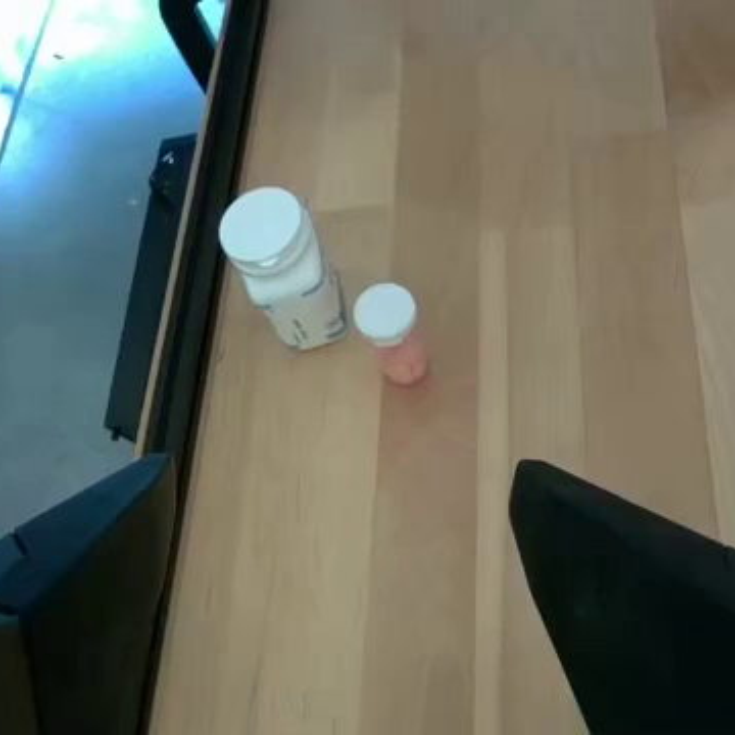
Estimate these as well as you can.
In this photo, is the white cap @ (388, 325) on the right or the left side of the gripper? -> right
If the gripper's fingertips can go 10 cm, is the white bottle @ (284, 266) close enough to reach in a straight line? -> no
